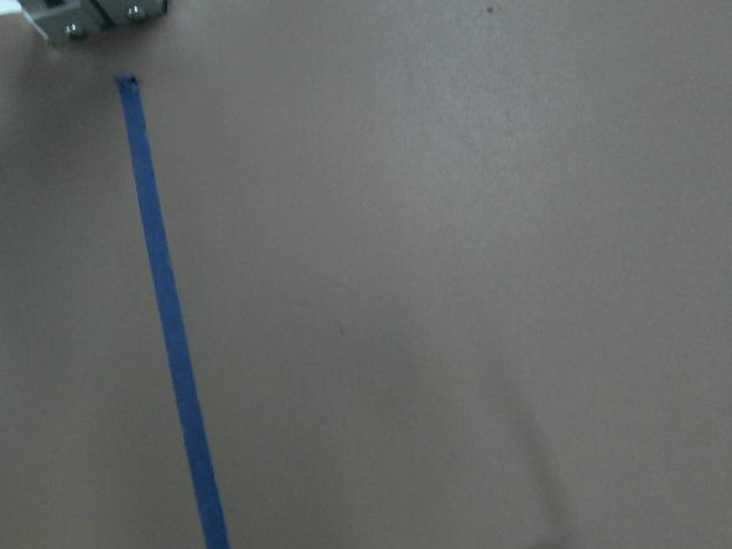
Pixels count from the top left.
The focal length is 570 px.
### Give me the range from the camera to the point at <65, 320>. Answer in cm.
Approximately 26.2cm

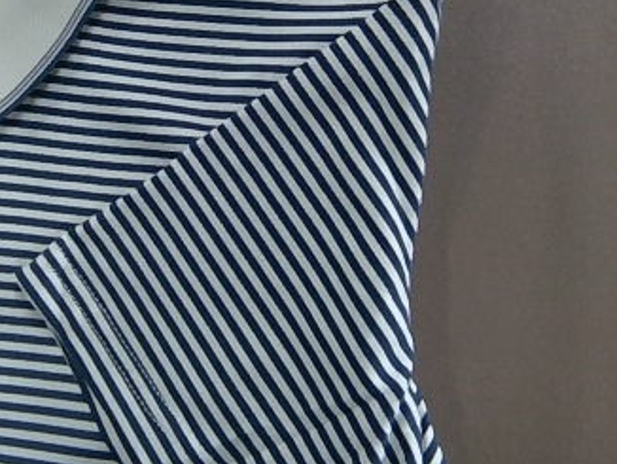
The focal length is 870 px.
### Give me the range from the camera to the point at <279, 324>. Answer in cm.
Approximately 31.5cm

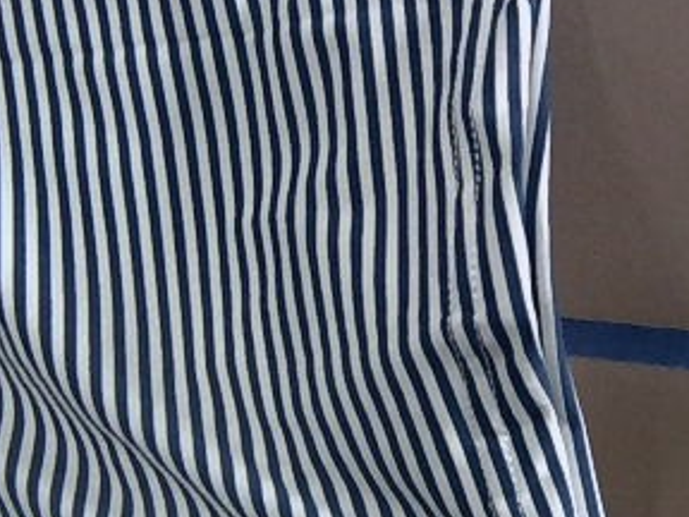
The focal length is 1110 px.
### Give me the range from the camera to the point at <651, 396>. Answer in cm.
Approximately 27.1cm

